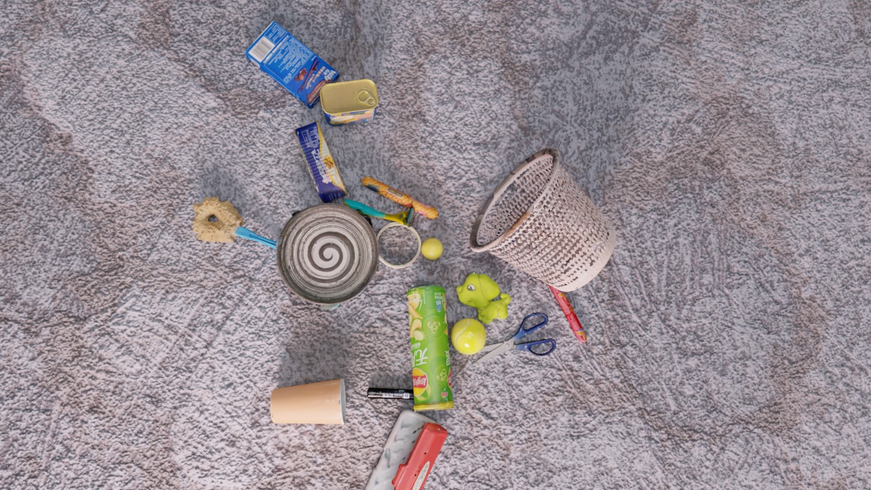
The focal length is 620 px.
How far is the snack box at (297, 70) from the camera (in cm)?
116.9
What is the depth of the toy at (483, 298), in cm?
116.5
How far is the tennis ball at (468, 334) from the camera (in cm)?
113.6
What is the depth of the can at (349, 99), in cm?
114.6
